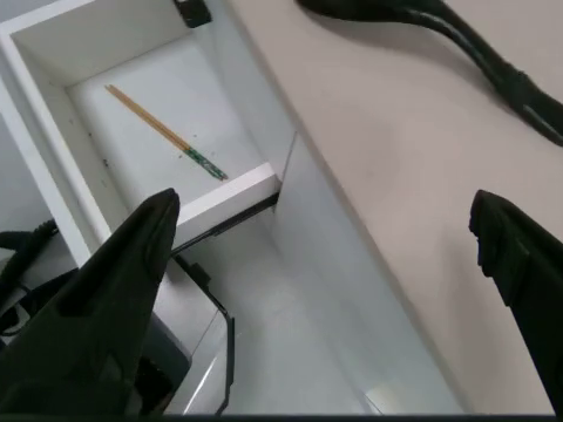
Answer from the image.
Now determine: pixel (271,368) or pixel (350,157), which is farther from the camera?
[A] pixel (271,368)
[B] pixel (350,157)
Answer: A
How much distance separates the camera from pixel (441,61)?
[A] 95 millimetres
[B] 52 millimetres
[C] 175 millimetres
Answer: C
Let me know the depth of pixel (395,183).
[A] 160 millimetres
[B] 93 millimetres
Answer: A
